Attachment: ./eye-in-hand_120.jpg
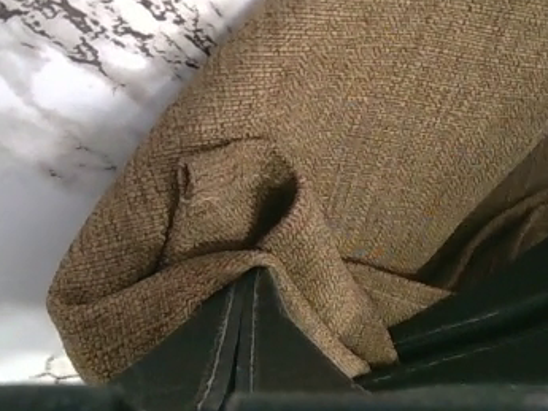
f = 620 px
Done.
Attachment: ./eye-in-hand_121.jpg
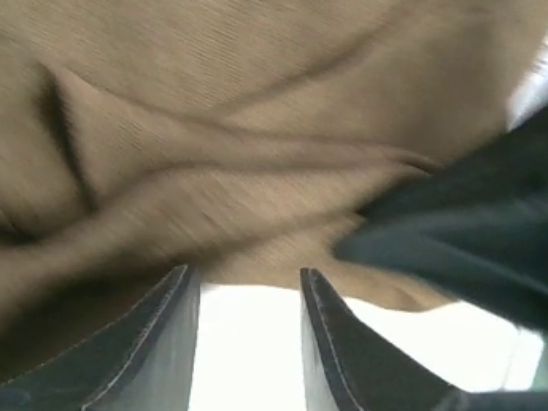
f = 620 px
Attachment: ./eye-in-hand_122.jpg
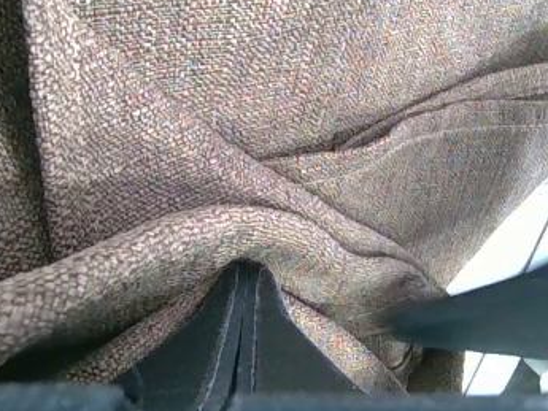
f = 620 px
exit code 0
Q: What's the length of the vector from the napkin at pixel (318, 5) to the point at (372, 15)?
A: Roughly 1.9 cm in a straight line.
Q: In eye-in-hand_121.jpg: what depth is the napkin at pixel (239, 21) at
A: The depth is 18.1 cm.
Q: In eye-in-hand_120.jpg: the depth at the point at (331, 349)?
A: I'd estimate 16.2 cm.
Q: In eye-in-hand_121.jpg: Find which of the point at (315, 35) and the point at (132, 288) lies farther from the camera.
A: The point at (315, 35), by depth.
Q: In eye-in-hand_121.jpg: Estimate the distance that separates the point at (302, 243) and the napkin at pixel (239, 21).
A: Roughly 7.3 cm.
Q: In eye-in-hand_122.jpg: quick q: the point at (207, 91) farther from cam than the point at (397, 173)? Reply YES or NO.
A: NO.
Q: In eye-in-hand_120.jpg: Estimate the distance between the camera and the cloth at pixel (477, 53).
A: Maybe 14.8 cm.
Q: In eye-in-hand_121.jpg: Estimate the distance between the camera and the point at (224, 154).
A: Looks like 18.4 cm.
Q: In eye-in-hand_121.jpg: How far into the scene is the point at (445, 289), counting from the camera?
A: Close to 20.9 cm.
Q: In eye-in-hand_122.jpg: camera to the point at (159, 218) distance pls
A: It's roughly 11.6 cm from the lens.
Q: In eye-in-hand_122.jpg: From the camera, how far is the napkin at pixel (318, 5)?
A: I'd say 13.1 cm.
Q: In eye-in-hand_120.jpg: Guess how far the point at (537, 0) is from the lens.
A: 14.4 cm.
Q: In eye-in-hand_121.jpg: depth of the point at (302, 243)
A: About 20.5 cm.
